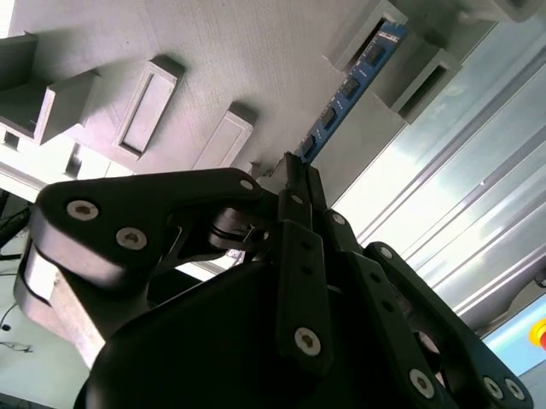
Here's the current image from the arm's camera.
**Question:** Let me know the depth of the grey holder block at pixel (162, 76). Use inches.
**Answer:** 6.9 in

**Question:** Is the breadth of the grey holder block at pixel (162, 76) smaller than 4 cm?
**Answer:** yes

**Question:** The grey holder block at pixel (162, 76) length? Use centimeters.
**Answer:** 5.9 cm

